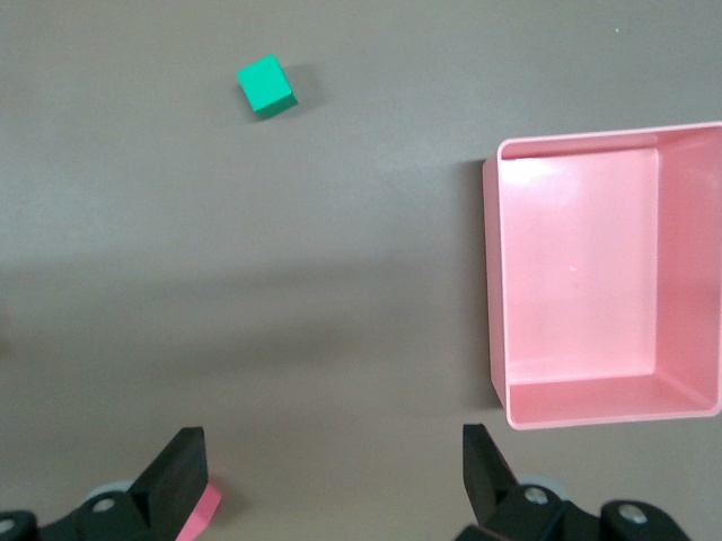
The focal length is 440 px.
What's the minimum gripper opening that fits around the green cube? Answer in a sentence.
I'd say 4.9 centimeters.
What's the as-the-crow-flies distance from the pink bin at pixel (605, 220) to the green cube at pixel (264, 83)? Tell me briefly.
Somewhere around 45.6 centimeters.
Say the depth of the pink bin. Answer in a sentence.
I'd say 56.1 centimeters.
